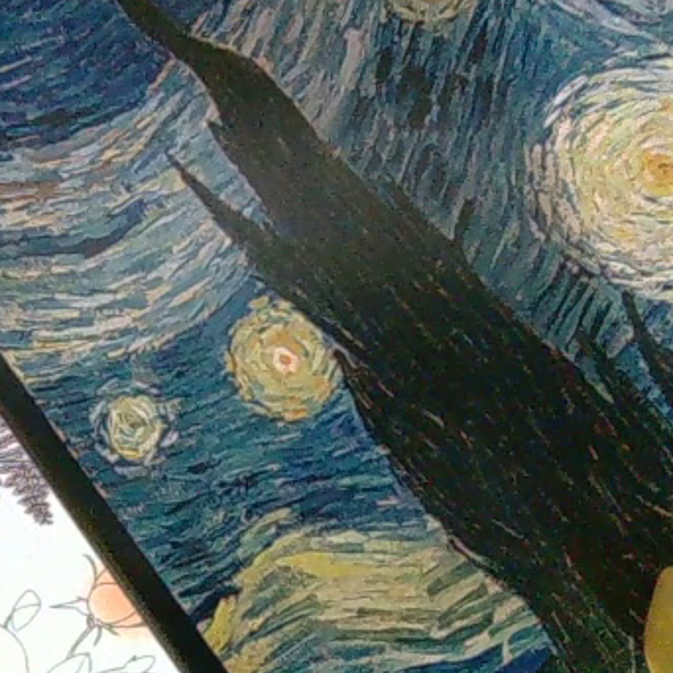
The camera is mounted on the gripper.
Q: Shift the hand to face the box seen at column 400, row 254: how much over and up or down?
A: 0.017 metres to the right, 0.038 metres up
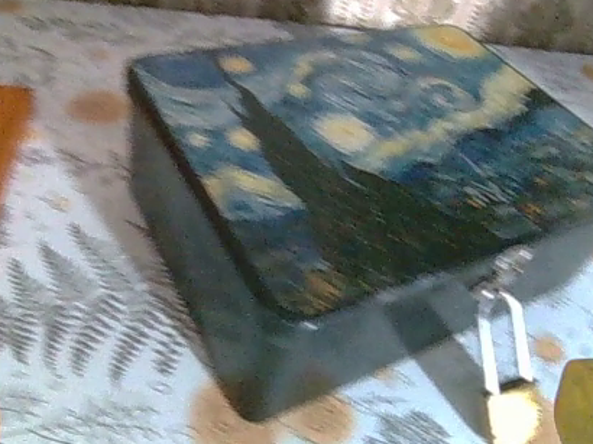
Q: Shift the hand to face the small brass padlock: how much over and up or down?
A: 0.112 metres to the right, 0.135 metres down
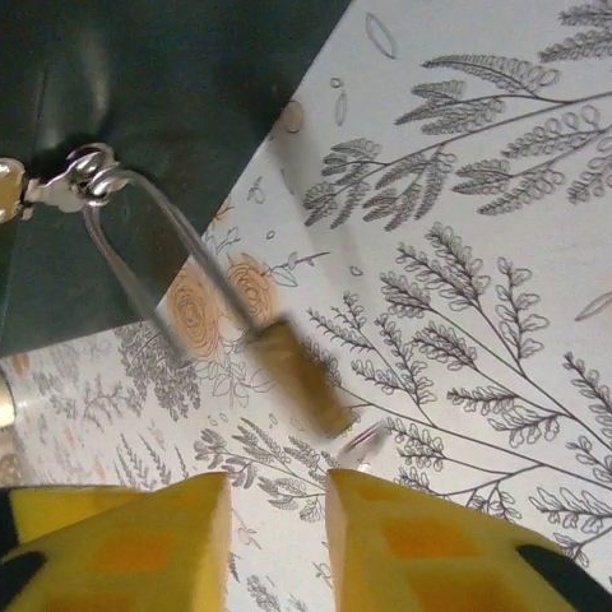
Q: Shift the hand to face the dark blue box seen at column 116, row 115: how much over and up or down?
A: 0.038 metres to the left, 0.063 metres up
